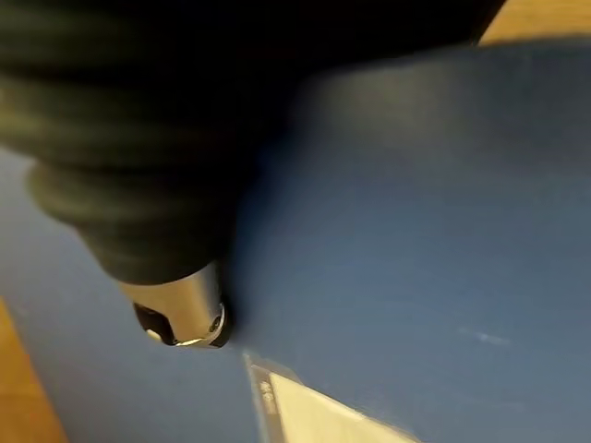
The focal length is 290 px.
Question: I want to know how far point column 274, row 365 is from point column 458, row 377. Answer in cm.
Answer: approx 5.4 cm

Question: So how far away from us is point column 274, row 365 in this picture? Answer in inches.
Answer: About 3.4 in from the camera.

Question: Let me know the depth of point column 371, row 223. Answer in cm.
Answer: I'd estimate 7.8 cm.

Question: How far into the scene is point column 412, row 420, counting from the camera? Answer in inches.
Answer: Estimated at 3.7 in.

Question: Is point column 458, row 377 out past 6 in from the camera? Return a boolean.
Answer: false

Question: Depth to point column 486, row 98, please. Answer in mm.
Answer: 56 mm or so.

